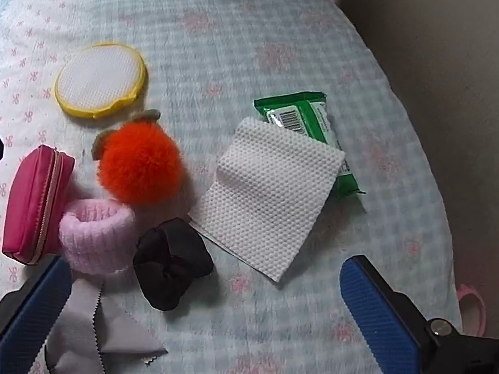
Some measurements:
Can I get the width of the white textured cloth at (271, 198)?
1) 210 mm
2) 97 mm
2) 97 mm
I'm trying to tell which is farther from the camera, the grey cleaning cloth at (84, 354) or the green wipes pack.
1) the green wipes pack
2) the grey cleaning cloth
1) the green wipes pack
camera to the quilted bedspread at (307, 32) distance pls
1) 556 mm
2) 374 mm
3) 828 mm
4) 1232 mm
2) 374 mm
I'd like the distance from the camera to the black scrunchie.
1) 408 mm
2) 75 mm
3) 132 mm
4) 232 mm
4) 232 mm
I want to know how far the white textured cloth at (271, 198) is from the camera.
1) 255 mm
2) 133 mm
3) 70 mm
1) 255 mm
